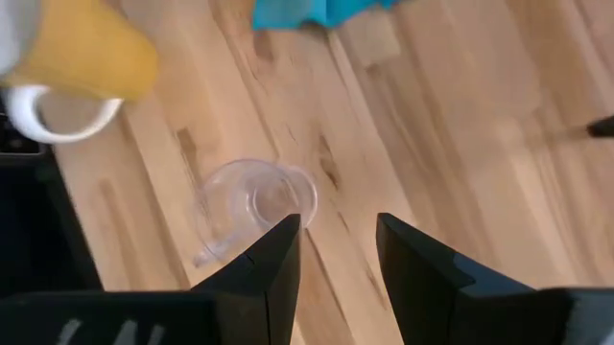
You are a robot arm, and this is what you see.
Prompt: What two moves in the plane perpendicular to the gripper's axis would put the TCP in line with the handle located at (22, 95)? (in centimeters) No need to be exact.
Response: 21 cm to the left, 3 cm up

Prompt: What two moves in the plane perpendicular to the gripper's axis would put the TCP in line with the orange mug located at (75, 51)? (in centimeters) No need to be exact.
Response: 18 cm to the left, 6 cm up

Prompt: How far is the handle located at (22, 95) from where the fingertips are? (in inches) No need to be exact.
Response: Approximately 9 in

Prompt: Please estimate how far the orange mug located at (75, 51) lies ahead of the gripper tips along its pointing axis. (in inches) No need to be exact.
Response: Approximately 5 in

